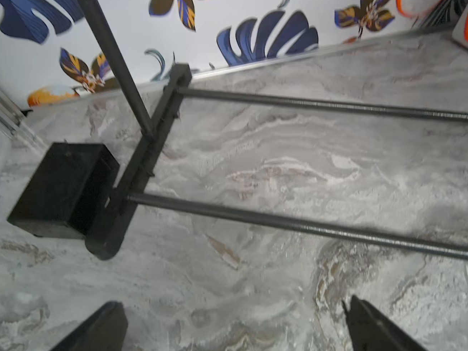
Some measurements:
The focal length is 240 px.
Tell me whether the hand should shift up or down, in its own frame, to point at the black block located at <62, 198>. down
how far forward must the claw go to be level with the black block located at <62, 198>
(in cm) 15.9
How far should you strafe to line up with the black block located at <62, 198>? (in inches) left by 7.4
